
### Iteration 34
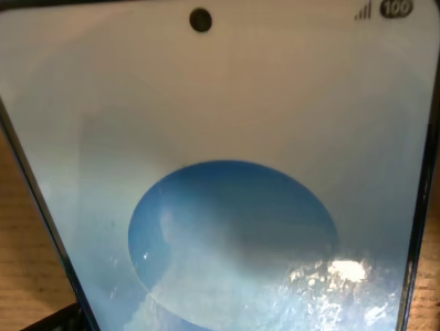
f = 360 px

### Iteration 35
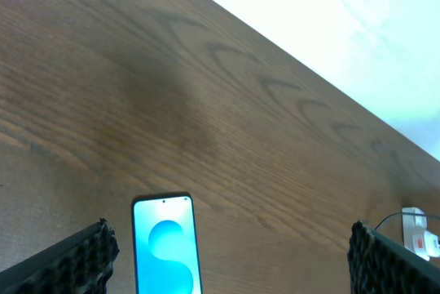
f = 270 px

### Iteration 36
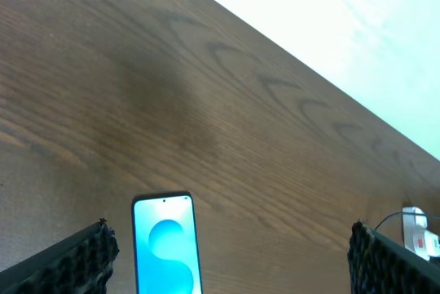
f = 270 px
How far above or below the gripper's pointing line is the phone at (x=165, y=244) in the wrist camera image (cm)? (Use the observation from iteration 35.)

Go 16.9 centimetres down.

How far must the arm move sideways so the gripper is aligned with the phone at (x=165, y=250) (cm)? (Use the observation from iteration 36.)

Roughly 8.1 centimetres to the left for the phone at (x=165, y=250).

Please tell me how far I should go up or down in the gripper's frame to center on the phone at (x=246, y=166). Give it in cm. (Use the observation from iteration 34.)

Shift 4.7 centimetres up to line up.

